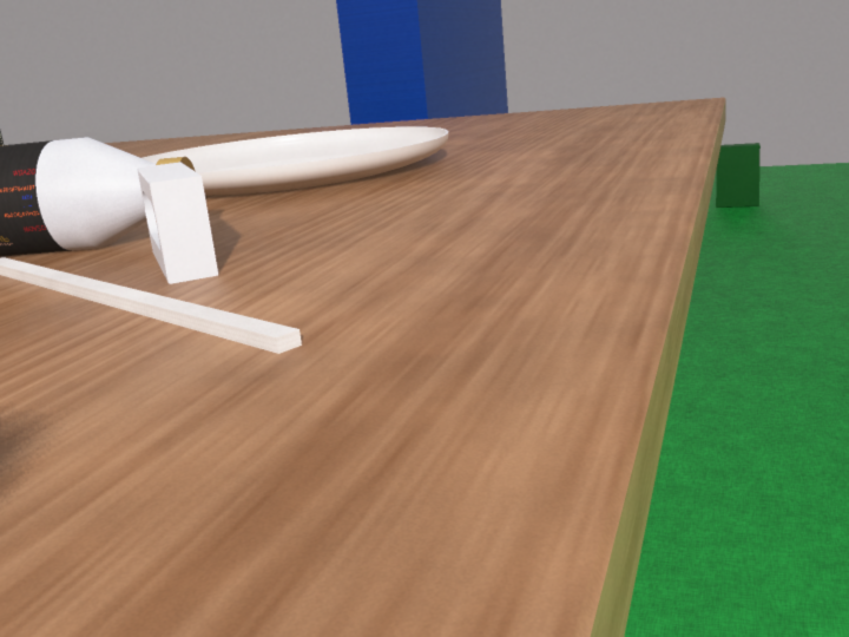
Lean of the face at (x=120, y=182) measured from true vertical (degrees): 19
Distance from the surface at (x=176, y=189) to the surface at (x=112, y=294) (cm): 5
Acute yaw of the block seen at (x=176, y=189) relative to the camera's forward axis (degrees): 20
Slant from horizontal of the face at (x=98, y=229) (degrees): 55
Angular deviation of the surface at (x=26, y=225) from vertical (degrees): 20
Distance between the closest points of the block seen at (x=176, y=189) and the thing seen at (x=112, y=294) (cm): 2
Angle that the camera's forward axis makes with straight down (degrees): 73
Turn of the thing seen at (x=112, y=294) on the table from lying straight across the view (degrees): 44
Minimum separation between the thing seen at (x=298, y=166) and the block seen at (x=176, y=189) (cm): 14
